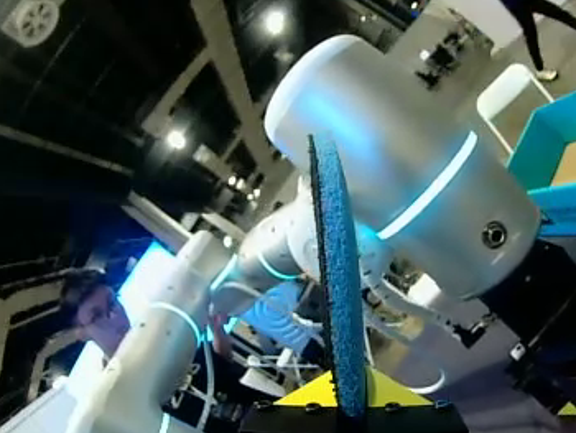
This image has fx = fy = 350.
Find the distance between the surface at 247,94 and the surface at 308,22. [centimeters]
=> 222 cm
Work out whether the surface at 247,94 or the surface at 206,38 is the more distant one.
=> The surface at 247,94
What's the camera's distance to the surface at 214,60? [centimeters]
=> 627 cm
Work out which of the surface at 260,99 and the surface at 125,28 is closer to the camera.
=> The surface at 125,28
